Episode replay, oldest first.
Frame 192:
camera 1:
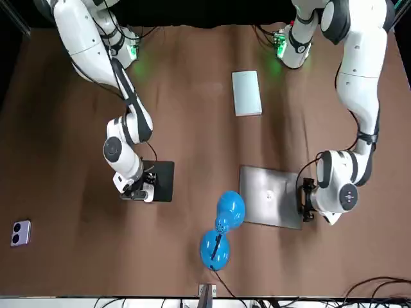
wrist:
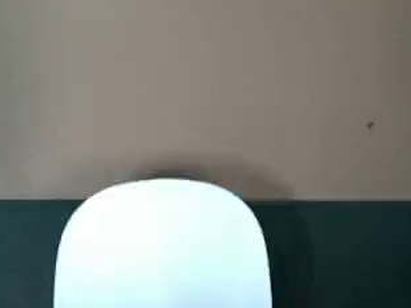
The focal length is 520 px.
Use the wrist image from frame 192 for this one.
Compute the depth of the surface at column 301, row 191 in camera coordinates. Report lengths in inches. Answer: 6.0 inches
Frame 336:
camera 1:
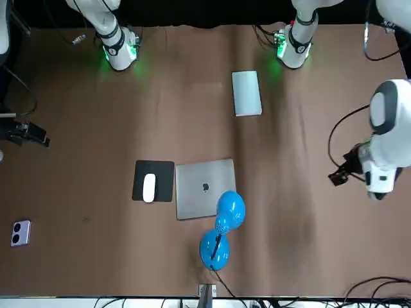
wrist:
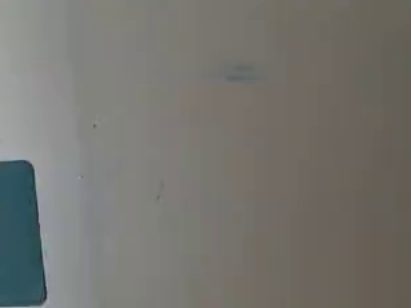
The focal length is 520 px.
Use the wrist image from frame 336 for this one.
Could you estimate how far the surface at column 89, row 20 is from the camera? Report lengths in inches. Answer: 21.7 inches
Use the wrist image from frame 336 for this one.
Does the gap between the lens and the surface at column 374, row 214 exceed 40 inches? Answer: no
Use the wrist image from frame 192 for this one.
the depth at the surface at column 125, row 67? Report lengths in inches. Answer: 6.2 inches
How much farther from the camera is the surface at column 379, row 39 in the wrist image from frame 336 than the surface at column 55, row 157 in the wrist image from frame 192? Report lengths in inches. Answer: 15.3 inches
